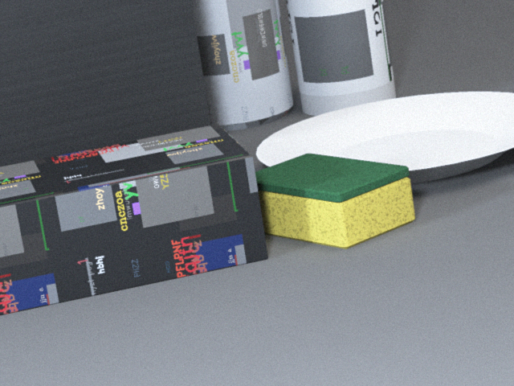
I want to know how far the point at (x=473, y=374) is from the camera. 88.5 cm.
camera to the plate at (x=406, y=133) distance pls 131.5 cm.
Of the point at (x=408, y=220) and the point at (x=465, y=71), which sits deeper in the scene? The point at (x=465, y=71).
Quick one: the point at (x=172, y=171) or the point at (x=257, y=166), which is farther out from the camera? The point at (x=257, y=166).
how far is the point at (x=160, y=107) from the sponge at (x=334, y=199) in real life 20.2 cm.
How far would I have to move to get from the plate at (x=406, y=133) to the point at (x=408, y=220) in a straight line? 20.0 cm.
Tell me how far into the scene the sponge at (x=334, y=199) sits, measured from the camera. 109.0 cm.
